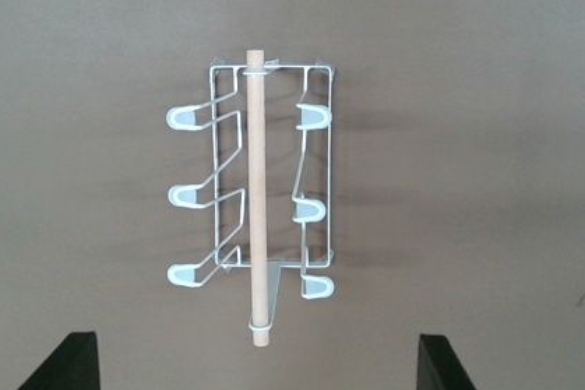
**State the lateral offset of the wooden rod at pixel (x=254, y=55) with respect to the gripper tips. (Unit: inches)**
Left 0.7 in

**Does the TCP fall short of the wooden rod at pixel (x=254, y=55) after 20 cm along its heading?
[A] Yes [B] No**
[A]

